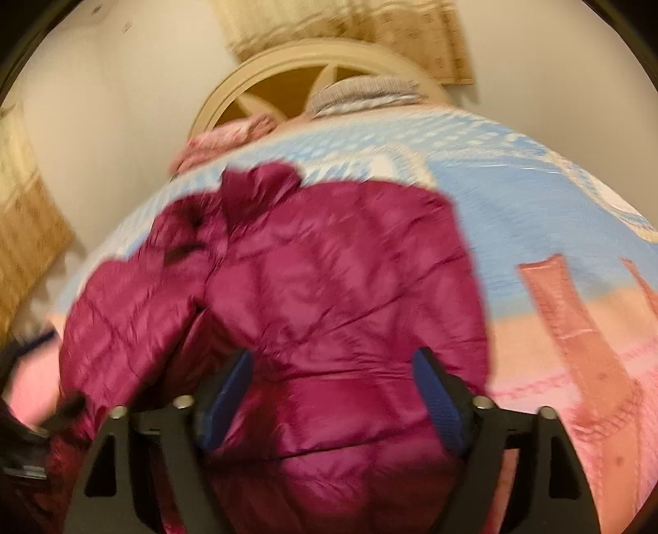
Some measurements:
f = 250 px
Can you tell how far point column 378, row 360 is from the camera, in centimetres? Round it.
12

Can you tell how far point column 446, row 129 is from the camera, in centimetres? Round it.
47

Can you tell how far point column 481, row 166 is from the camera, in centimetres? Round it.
29

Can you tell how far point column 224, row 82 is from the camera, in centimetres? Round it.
114

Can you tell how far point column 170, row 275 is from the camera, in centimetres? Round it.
24

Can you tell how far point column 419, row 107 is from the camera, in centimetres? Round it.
82

